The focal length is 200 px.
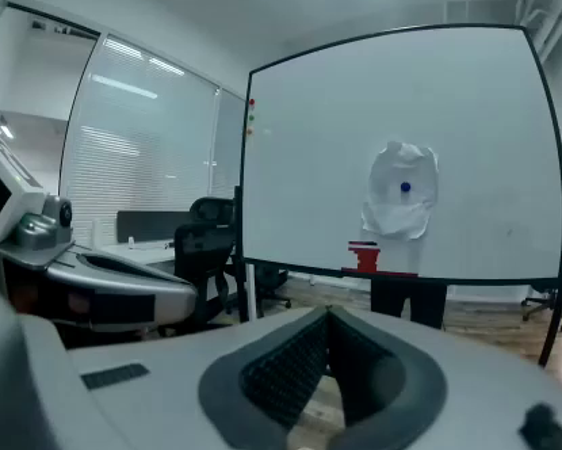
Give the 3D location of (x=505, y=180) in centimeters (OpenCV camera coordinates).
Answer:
(62.3, -11.4, 35.1)

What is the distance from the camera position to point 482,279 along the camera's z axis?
410 mm

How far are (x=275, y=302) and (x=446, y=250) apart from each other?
2.200 m

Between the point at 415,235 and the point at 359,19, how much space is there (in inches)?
123.84

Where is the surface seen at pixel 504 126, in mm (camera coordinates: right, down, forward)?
(635, -281, 330)

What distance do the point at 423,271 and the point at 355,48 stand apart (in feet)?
2.758

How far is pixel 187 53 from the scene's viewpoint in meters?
1.785

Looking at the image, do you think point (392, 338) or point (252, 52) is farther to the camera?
point (252, 52)

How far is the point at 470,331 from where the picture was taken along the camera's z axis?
1.261 metres

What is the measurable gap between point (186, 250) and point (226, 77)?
2.246 m

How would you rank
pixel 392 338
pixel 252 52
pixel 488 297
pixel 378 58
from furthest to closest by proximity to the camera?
pixel 252 52
pixel 488 297
pixel 378 58
pixel 392 338

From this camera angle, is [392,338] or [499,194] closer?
[392,338]

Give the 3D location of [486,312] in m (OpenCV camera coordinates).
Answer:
(2.128, 1.028, 1.431)

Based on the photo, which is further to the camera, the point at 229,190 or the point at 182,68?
the point at 229,190

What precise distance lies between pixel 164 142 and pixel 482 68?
2.391 metres

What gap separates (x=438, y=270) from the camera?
48.9 cm

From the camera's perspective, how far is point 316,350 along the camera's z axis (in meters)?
0.089

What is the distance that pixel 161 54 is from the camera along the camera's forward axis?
1567 mm

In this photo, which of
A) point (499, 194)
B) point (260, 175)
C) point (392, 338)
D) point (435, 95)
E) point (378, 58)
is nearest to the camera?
point (392, 338)

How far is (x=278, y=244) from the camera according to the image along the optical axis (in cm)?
82.1

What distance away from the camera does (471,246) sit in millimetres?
426

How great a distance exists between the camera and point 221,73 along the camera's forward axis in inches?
85.67

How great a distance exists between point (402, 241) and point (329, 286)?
2.508m
